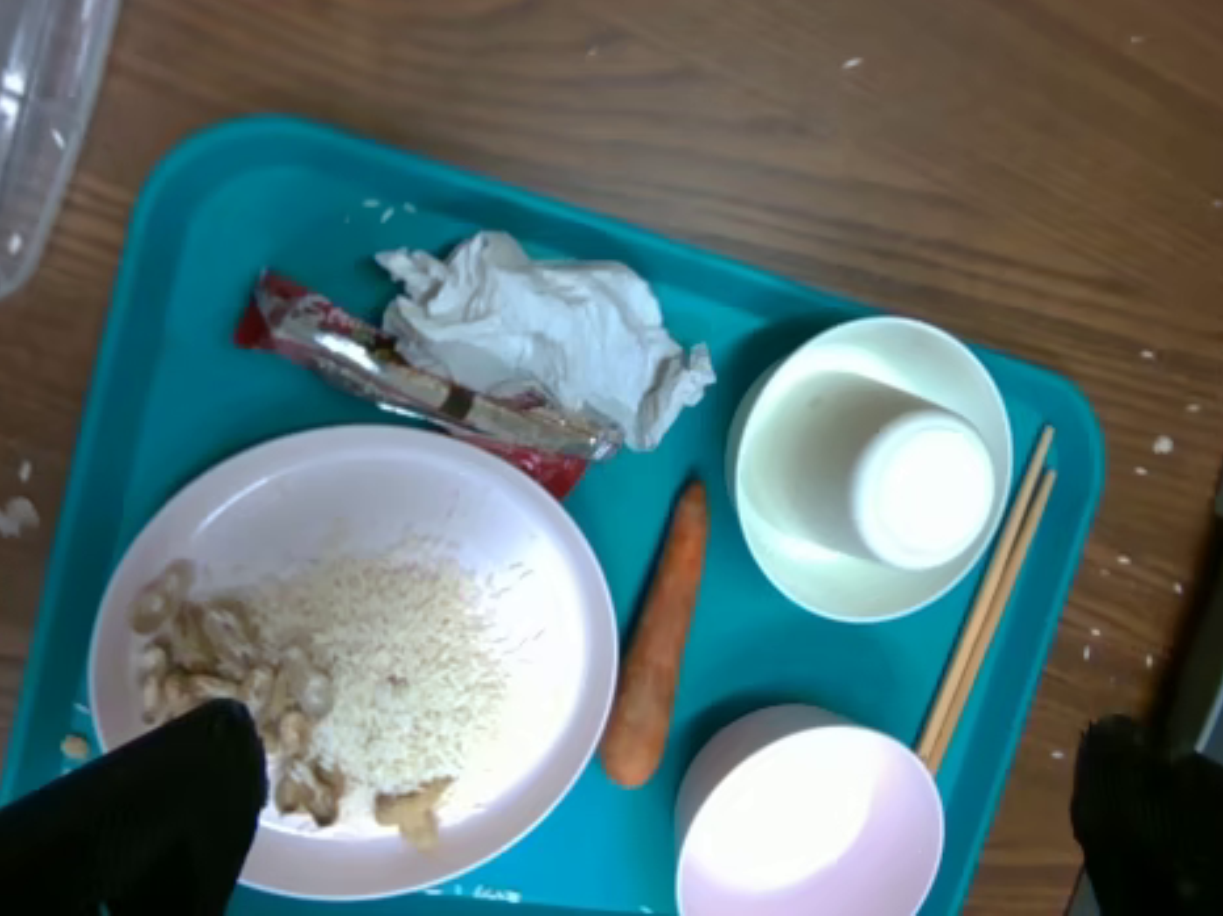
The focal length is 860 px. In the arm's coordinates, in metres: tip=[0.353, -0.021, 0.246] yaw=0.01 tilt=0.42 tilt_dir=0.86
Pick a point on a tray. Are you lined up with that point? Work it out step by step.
Tray: pixel (276, 192)
Spot straight below the gripper: (494, 447)
Gap right in the image ≈ -0.073 m
Gap up in the image ≈ 0.092 m
Image right, in the arm's axes = (cos(yaw), sin(yaw)) = (cos(0.01), sin(0.01)) = (1.000, 0.010)
Image up, in the arm's axes = (-sin(yaw), cos(yaw)) = (-0.010, 1.000)
Move = gap right × image right + gap up × image up = -0.073 × (1.000, 0.010) + 0.092 × (-0.010, 1.000) = (-0.074, 0.091) m
New position = tip + move = (0.353, -0.021) + (-0.074, 0.091) = (0.279, 0.070) m
Length of the move = √((-0.074)² + 0.091²) = 0.117 m
Lined up (within 0.02 m)? 0.117 ≥ 0.02, so no
